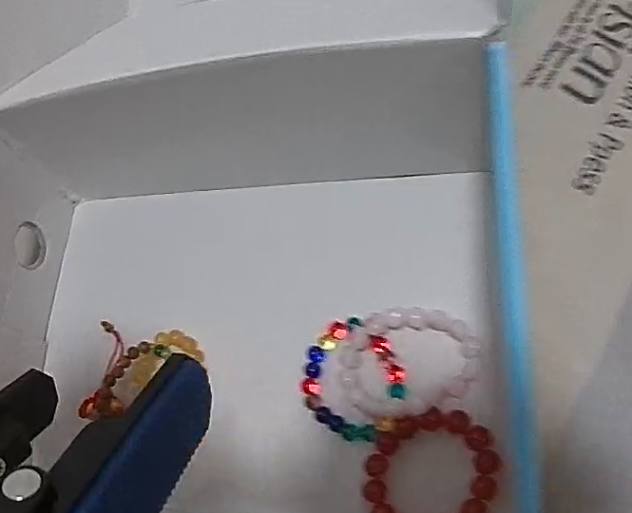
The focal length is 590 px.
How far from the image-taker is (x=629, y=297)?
29.2 cm

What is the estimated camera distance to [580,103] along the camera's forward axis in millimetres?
350

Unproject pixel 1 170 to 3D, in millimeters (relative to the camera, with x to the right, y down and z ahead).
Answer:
(-225, -53, 367)

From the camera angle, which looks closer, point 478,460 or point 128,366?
point 478,460

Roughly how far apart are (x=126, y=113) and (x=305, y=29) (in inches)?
4.82

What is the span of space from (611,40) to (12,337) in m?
0.479

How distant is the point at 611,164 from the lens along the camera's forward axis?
32.6 centimetres

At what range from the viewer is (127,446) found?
3.50 inches

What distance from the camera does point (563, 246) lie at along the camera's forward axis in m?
0.317

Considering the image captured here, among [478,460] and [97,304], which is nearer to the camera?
[478,460]

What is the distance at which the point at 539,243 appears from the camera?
32.2 centimetres

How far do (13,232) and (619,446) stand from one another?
0.407 metres

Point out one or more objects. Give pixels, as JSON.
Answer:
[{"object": "pale pink bead bracelet", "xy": [428, 356]}, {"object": "dark red bead bracelet", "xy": [432, 480]}, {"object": "multicoloured bead bracelet", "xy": [333, 380]}]

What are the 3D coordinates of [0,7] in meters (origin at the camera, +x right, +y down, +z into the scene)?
(-0.241, -0.168, 0.355)

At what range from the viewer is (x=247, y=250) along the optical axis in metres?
0.380

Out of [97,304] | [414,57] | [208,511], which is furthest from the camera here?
[97,304]

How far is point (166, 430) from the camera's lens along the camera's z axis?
0.100 metres

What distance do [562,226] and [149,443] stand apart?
290mm
